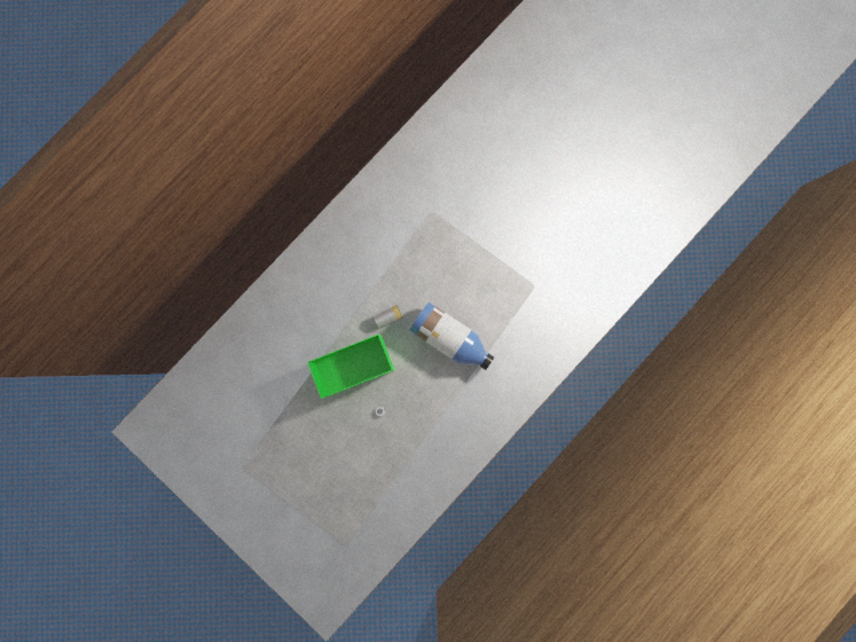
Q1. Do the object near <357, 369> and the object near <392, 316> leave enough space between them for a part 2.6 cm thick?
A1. No.

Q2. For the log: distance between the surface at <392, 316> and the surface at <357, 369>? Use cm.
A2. 12.2 cm.

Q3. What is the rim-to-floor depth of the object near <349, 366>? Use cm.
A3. 6.7 cm.

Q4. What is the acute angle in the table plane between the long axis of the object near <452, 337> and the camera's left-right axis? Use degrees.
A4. 34 degrees.

